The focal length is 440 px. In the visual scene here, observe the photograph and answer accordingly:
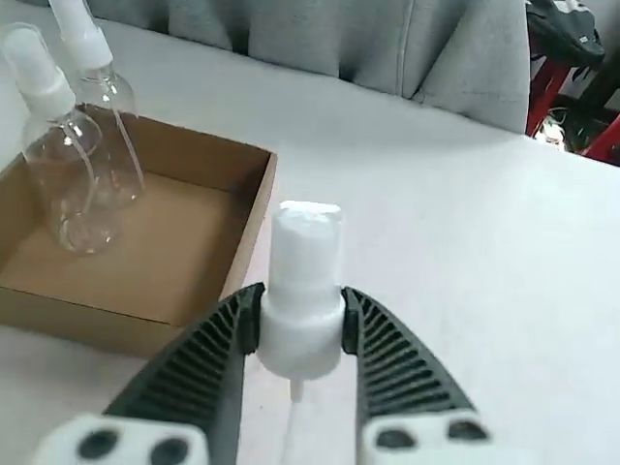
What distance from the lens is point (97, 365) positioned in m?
0.259

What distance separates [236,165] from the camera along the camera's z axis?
334 mm

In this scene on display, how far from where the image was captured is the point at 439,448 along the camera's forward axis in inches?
2.78

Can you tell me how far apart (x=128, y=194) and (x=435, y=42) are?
30.8 cm

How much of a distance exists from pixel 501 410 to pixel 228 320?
244 millimetres

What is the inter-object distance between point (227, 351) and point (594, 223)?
0.450 metres

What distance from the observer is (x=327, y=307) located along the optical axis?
0.410 ft

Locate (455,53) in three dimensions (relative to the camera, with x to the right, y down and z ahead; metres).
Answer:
(0.128, -0.168, 0.412)

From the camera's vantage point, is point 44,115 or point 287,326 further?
point 44,115

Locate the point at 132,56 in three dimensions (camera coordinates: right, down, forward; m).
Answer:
(-0.196, -0.184, 0.459)

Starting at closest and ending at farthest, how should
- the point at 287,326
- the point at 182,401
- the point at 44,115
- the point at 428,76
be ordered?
the point at 182,401, the point at 287,326, the point at 44,115, the point at 428,76

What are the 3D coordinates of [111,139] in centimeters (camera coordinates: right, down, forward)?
(-13.4, -6.0, 28.5)

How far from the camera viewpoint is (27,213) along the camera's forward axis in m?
0.291

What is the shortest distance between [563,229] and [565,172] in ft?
0.323

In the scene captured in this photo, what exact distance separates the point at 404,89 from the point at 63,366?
0.398 metres

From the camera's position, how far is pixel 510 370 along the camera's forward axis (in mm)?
307

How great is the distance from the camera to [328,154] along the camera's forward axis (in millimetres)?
422

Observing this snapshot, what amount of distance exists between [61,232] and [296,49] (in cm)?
29.2

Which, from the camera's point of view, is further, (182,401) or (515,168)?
(515,168)

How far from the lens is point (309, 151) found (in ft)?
1.376

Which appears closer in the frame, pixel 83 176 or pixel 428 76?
pixel 83 176

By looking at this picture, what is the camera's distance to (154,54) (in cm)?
47.0

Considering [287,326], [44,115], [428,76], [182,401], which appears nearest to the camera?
[182,401]
